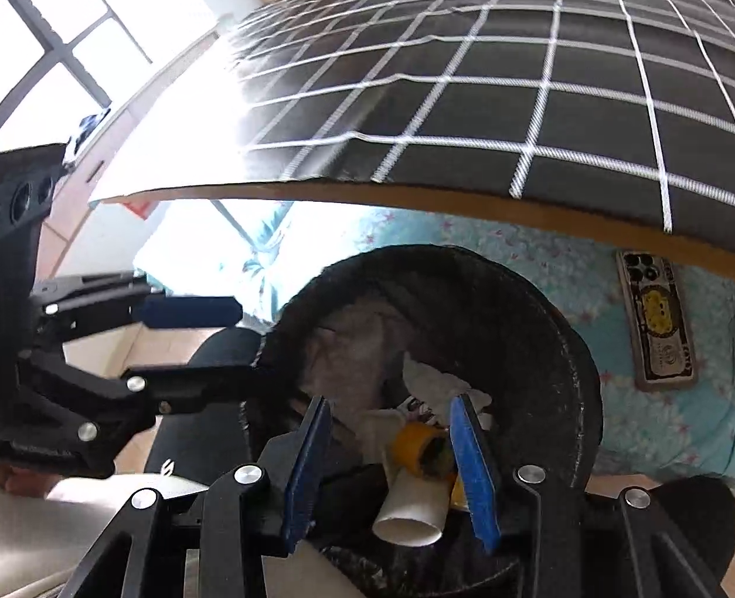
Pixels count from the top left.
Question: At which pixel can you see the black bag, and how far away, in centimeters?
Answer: (x=544, y=349), 19.7cm

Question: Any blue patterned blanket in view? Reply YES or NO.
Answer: YES.

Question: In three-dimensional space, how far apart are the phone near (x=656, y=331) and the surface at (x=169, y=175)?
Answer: About 46.1cm.

